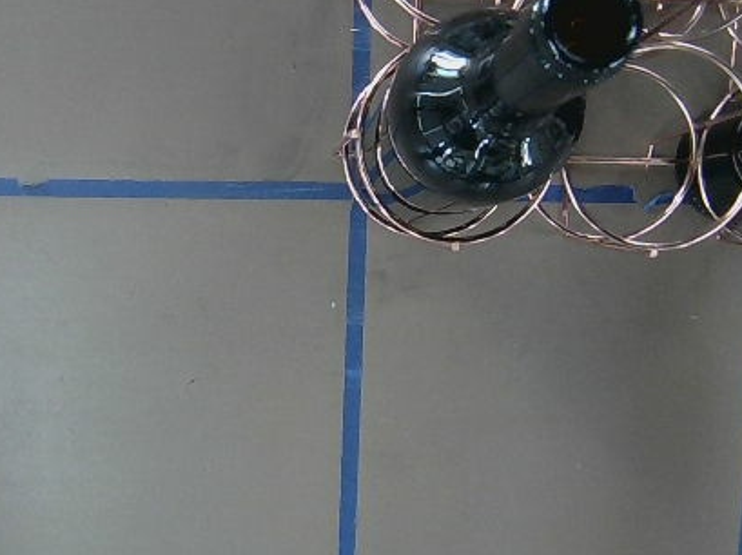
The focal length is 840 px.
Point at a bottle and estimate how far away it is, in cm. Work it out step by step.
Location: (487, 98)
Edge pixels: (436, 30), (583, 121)
Apparent span = sqrt((583 - 436)^2 + (121 - 30)^2) = 173 px
True span: about 6.2 cm
Distance from the camera = focal length * true span / apparent span = 840 * 6.2 / 173 = 30.1 cm
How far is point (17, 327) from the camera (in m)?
0.477
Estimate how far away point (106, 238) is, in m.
0.470
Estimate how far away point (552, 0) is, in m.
0.211
